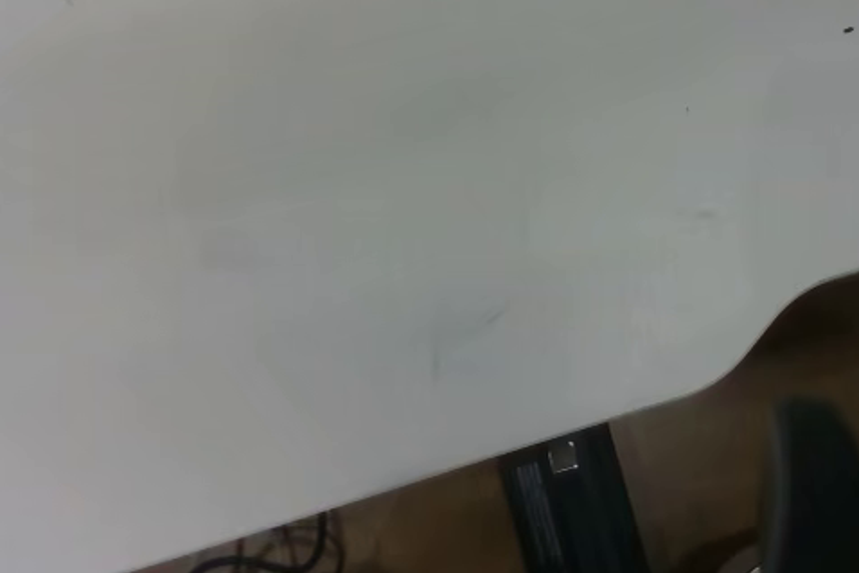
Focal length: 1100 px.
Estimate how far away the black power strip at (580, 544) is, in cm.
111.9
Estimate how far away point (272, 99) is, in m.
0.412
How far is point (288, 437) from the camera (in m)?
0.391
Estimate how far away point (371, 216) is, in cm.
40.5
